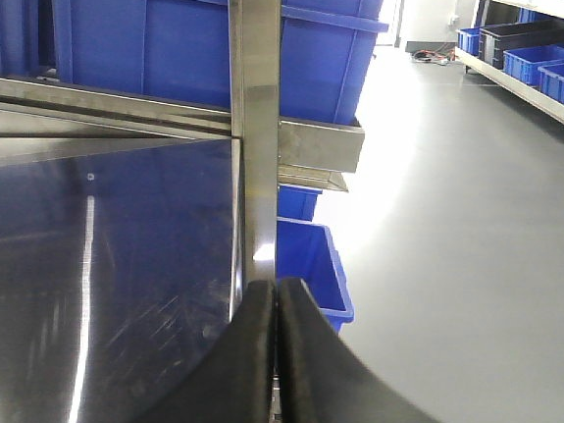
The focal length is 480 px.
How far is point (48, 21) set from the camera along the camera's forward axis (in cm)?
69.5

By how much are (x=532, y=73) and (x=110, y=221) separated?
3373mm

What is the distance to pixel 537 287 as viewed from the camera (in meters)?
1.674

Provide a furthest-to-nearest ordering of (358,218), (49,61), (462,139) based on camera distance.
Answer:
(462,139)
(358,218)
(49,61)

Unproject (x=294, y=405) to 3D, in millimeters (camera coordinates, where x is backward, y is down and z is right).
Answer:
(-73, 29, 2)

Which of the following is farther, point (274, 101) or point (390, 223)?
point (390, 223)

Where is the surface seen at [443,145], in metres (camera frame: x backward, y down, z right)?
(-2.813, -0.380, 0.928)

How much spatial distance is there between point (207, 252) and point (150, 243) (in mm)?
52

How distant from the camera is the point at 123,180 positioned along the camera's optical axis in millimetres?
534

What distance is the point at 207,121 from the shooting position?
0.673 m

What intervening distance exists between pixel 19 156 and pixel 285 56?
0.375 meters

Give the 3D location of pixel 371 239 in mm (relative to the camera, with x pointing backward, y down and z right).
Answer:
(-1912, 110, 347)

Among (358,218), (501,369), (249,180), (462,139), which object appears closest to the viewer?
(249,180)

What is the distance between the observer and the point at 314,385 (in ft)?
0.242

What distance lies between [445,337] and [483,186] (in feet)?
3.680

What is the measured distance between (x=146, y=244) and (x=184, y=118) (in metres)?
0.298

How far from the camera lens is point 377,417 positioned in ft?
0.212

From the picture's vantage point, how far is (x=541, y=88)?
3039 millimetres

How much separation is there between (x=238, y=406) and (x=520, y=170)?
9.035 feet

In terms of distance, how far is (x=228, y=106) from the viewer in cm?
72.1

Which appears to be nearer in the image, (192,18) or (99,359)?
(99,359)

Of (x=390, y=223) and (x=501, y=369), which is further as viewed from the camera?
(x=390, y=223)

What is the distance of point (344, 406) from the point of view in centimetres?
6.8
